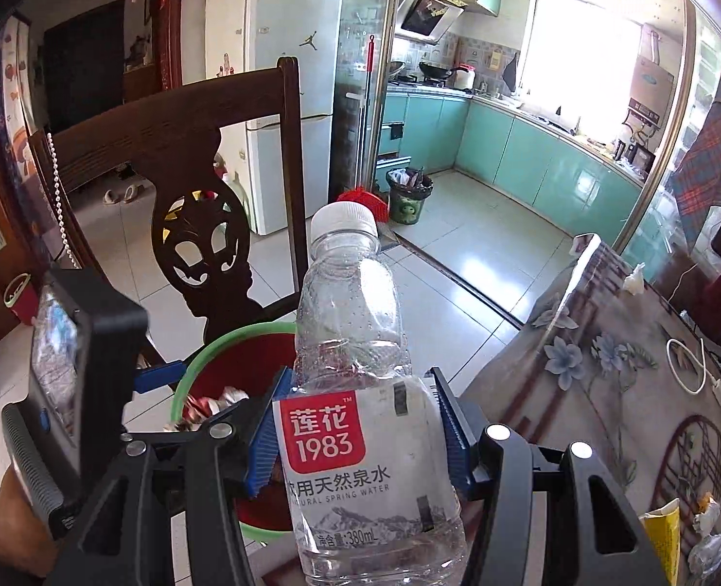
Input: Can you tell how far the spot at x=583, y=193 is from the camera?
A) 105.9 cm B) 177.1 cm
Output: B
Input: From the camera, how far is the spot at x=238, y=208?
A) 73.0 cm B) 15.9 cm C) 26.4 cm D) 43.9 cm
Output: D
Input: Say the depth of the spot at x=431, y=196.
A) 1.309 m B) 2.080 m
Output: B
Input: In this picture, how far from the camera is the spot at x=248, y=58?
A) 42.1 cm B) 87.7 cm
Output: B
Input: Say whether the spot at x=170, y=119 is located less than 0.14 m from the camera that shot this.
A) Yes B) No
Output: B
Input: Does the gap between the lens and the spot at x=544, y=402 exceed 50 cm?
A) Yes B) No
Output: B
